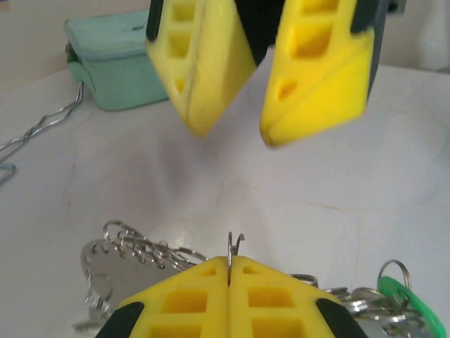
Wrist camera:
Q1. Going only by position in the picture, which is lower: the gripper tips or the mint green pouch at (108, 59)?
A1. In the picture, the gripper tips appear lower than the mint green pouch at (108, 59).

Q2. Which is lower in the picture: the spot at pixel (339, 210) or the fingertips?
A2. The fingertips are lower in the picture.

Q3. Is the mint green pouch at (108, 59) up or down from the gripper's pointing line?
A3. Move up.

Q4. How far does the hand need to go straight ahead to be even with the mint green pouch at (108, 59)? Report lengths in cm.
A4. 33.2 cm ahead.

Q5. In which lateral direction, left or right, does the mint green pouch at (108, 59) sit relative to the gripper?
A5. Left for the mint green pouch at (108, 59).

